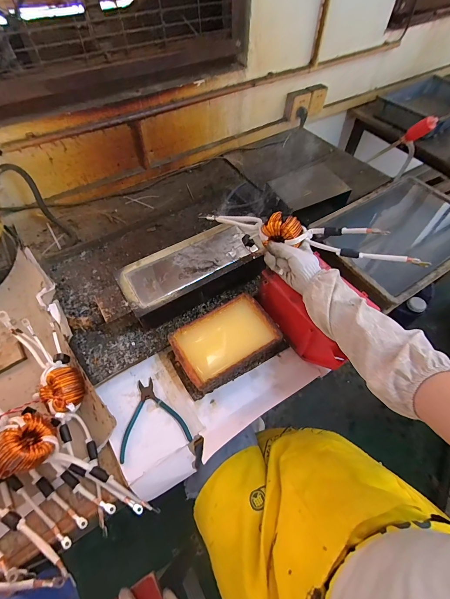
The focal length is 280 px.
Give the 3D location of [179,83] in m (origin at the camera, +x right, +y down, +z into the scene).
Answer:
(-0.136, -0.639, 0.816)

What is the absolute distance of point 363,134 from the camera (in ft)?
4.483

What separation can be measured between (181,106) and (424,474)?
152.5 cm

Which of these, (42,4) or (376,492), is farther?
(42,4)

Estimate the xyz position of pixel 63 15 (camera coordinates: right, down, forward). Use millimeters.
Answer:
(-359, -632, 614)

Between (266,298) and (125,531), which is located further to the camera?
(125,531)

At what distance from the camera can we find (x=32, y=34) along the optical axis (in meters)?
0.616

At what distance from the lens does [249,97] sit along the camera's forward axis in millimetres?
974

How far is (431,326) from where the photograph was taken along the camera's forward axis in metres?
1.397

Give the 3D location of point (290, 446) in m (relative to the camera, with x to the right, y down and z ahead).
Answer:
(0.122, 0.273, 0.513)

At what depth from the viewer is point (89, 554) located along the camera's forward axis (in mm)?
945

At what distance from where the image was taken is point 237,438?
1.830ft

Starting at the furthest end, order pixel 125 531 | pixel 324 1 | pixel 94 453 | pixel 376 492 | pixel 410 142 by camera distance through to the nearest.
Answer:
pixel 410 142 → pixel 125 531 → pixel 324 1 → pixel 94 453 → pixel 376 492

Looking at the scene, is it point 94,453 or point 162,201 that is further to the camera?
point 162,201

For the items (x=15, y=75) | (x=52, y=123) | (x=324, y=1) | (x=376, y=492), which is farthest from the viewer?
(x=324, y=1)

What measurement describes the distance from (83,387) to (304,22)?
4.105ft

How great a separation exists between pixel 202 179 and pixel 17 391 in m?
0.810

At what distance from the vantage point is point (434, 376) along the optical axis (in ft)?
1.067

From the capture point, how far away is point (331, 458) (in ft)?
1.546

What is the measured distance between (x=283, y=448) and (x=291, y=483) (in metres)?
0.064

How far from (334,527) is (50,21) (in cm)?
109.7

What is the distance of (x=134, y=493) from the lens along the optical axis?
0.472 metres

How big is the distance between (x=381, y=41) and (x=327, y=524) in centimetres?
168.8
